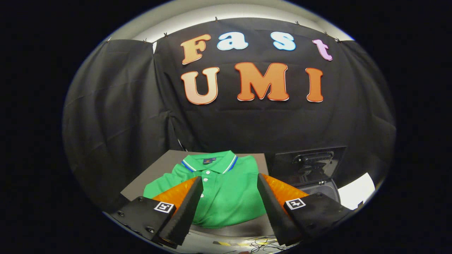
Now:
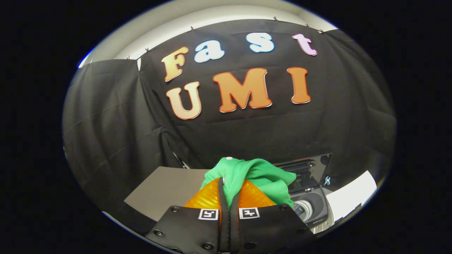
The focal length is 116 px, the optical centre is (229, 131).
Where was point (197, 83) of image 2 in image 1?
[217, 69]
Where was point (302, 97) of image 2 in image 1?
[316, 96]
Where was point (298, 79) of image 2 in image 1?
[314, 79]
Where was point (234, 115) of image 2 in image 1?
[250, 105]
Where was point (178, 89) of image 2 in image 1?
[195, 72]
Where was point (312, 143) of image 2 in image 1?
[319, 142]
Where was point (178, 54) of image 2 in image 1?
[200, 40]
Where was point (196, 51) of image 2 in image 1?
[219, 40]
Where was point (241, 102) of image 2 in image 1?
[259, 92]
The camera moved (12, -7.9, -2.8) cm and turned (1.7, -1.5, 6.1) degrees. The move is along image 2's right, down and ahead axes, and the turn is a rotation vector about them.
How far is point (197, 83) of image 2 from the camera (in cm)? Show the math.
Match in image 1: (217, 69)
Lens distortion: too large to triangulate
Depth by eye ≈ 81.7 cm
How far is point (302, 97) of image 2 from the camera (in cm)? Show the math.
Match in image 1: (316, 96)
Lens distortion: too large to triangulate
Depth by eye ≈ 71.5 cm
